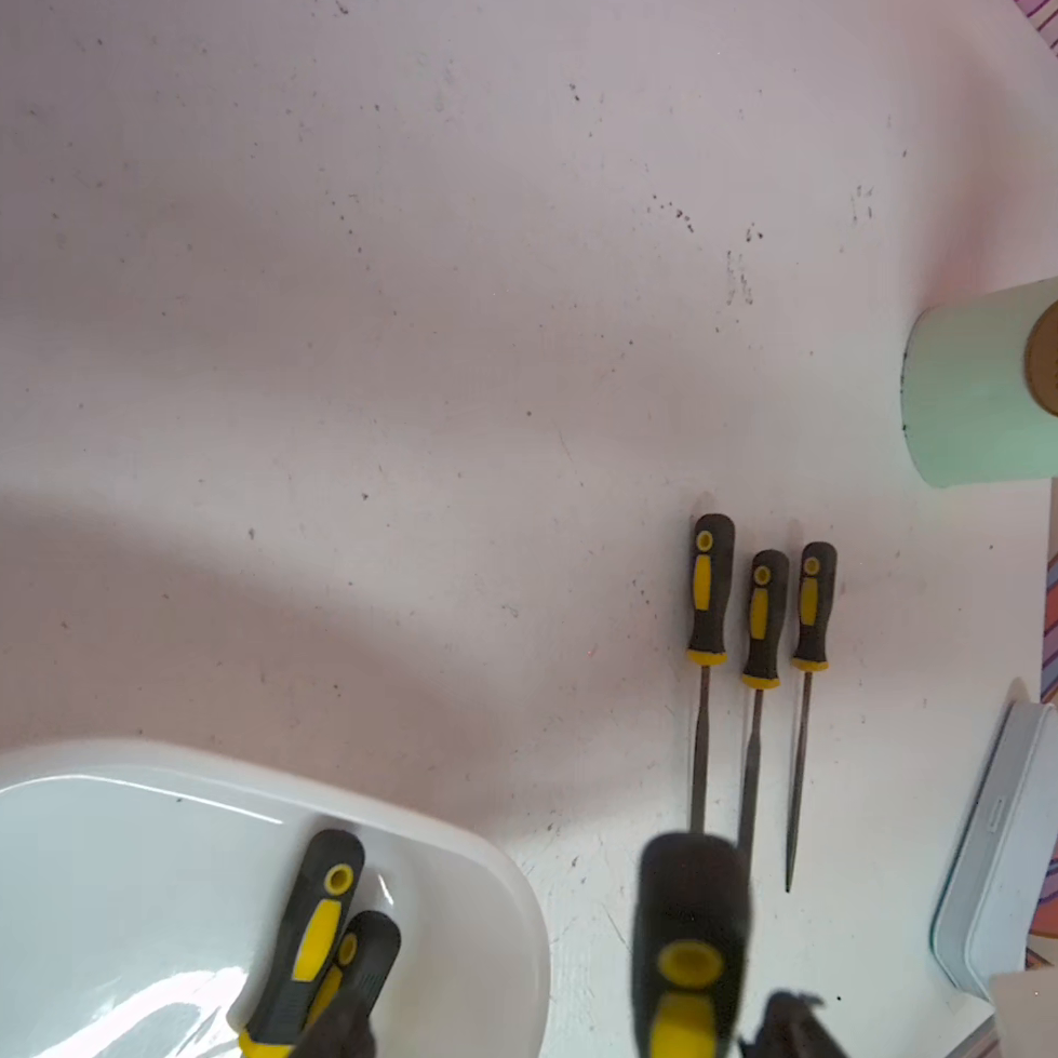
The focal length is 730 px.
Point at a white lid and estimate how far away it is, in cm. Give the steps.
Pixel: (1002, 840)
Endpoints: (964, 993), (1044, 704)
Apparent size = sqrt((1044 - 964)^2 + (993 - 704)^2) = 300 px
Real size ≈ 20.5 cm
Distance from the camera = focal length * real size / apparent size = 730 * 20.5 / 300 = 49.9 cm
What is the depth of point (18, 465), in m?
0.17
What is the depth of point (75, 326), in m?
0.18
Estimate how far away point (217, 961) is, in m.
0.20
